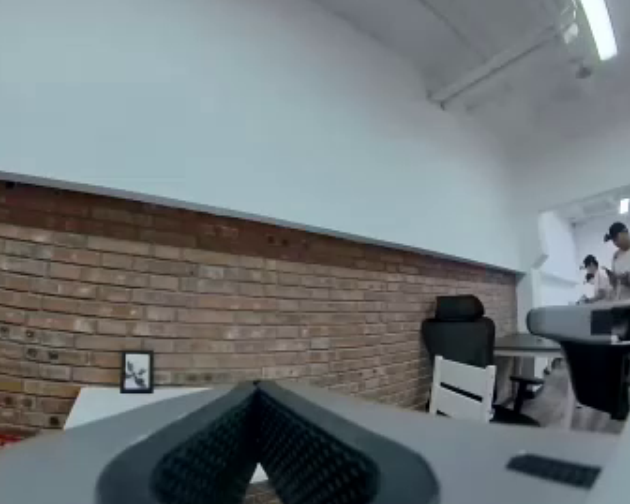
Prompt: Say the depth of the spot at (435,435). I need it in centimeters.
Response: The camera is 7 centimeters from the spot at (435,435).

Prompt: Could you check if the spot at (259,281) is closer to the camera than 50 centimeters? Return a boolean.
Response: False

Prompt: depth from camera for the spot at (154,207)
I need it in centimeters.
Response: The camera is 95 centimeters from the spot at (154,207).

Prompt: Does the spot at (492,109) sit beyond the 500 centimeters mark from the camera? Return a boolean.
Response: False

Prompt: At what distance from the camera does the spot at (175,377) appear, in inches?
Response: Roughly 36 inches from the viewpoint.

